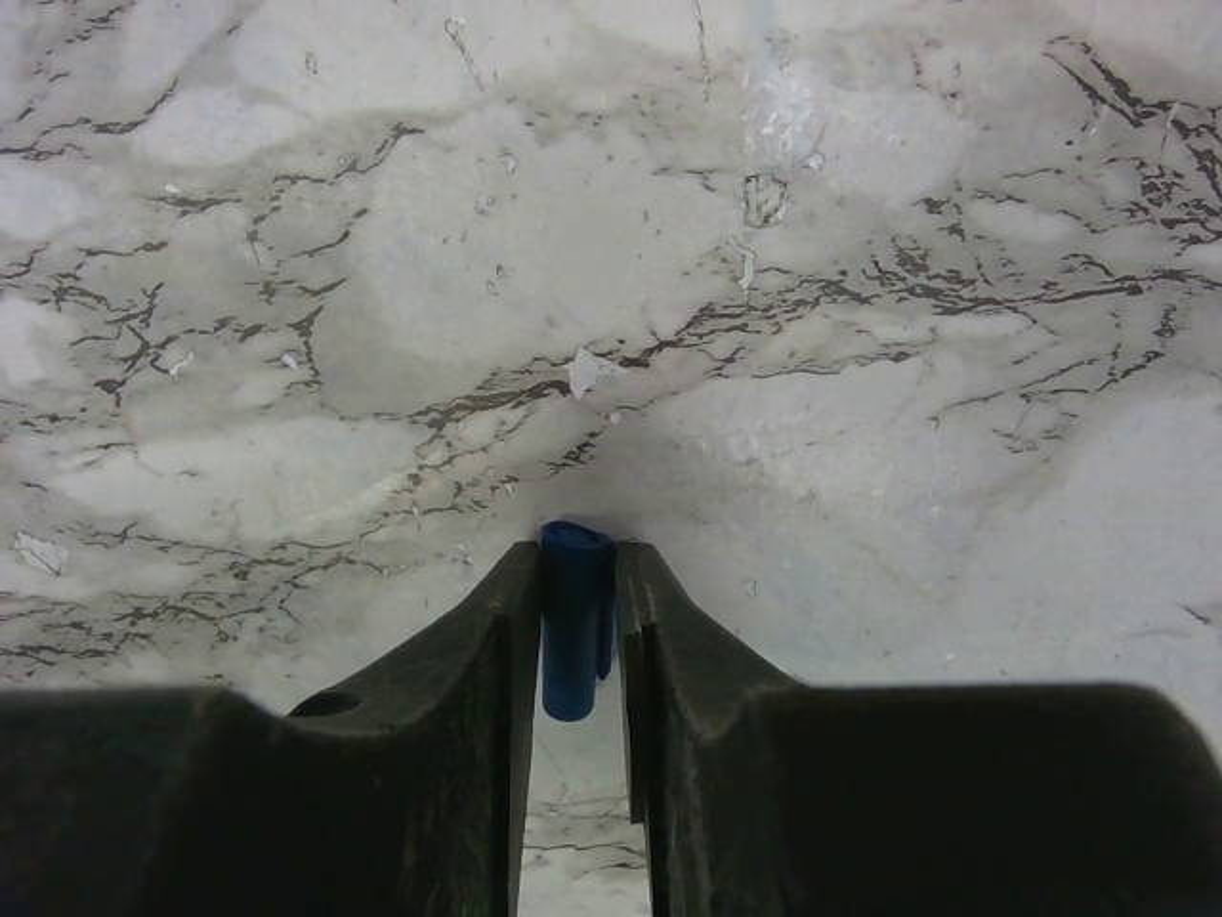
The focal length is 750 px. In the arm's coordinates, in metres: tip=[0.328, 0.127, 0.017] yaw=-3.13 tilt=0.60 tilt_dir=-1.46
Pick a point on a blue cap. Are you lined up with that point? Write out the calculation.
Blue cap: at (575, 612)
Spot straight below the gripper: (580, 554)
Error right in the image ≈ -0.001 m
Error up in the image ≈ -0.010 m
Image right, in the arm's axes = (cos(yaw), sin(yaw)) = (cos(-3.13), sin(-3.13)) = (-1.000, -0.012)
Image up, in the arm's axes = (-sin(yaw), cos(yaw)) = (0.012, -1.000)
Move = error right · image right + error up · image up = -0.001 · (-1.000, -0.012) + (-0.010) · (0.012, -1.000) = (0.001, 0.010) m
New position = tip + move = (0.328, 0.127) + (0.001, 0.010) = (0.329, 0.137) m
Length of the move = √(0.001² + 0.010²) = 0.010 m
Lined up (within 0.02 m)? 0.010 < 0.02, so yes
